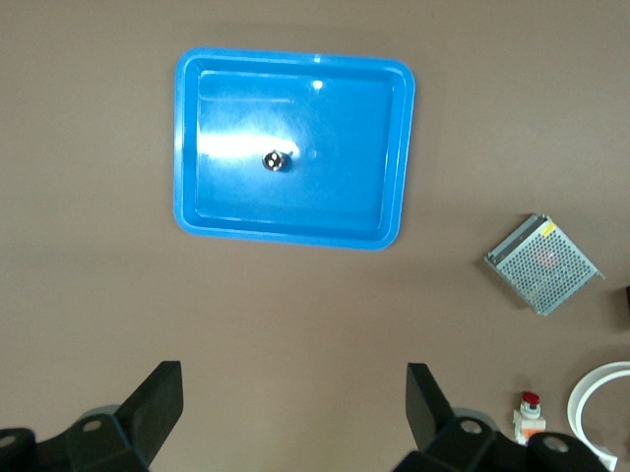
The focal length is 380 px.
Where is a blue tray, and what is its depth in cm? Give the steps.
Position in the image: (329, 117)
Opposite edges: (174, 139), (407, 156)
Apparent size = sqrt((407 - 174)**2 + (156 - 139)**2) = 234 px
Actual size ~ 33.4 cm
Distance = focal length * actual size / apparent size = 380 * 33.4 / 234 = 54.2 cm
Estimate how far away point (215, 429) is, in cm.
66.0
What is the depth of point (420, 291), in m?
0.598
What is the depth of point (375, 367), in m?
0.625
